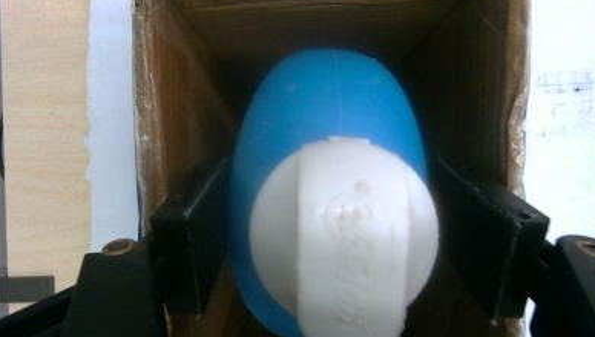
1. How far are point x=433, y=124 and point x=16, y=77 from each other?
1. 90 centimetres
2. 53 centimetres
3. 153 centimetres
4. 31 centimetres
4
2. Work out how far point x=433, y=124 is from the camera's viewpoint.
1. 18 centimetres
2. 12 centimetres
2
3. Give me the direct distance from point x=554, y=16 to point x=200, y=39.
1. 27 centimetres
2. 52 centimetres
1
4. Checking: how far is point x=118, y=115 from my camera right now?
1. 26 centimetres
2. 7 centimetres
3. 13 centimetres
1
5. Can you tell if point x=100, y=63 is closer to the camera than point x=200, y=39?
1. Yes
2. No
2
